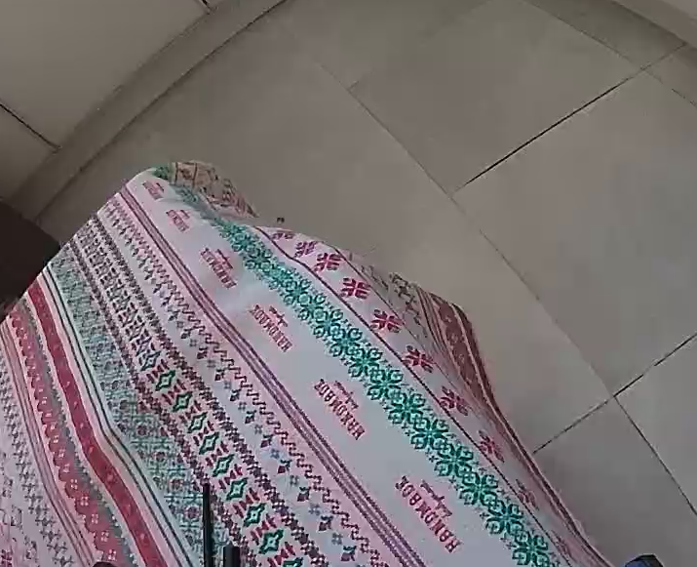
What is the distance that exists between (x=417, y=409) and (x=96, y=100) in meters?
1.044

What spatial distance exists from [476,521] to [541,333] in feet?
1.111

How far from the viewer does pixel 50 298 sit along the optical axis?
0.463 metres

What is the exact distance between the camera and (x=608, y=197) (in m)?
0.573

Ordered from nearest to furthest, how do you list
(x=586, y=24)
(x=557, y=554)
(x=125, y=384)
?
(x=557, y=554)
(x=125, y=384)
(x=586, y=24)

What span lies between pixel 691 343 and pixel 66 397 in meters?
0.505

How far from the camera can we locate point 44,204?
1152 millimetres

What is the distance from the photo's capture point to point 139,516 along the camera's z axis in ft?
1.023

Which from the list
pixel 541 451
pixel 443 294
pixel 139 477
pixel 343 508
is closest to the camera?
pixel 343 508

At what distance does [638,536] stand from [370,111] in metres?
0.624

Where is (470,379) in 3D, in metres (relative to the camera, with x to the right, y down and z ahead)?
(0.075, 0.058, 0.364)

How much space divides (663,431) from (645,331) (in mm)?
94

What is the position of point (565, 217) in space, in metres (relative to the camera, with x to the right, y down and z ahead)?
(0.219, -0.073, 0.585)

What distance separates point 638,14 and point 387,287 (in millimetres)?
607

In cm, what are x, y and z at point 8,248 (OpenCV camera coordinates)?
(-58.2, -8.5, 92.0)

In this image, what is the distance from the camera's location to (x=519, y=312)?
0.556m

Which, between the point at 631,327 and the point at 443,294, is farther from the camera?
the point at 443,294

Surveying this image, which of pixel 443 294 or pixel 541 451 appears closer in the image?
pixel 541 451

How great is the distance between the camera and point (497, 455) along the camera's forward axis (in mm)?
258

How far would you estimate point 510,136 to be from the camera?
2.205ft

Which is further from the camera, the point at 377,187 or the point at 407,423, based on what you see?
the point at 377,187

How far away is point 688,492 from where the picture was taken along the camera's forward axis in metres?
0.403

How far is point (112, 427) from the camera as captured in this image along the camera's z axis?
0.341 m
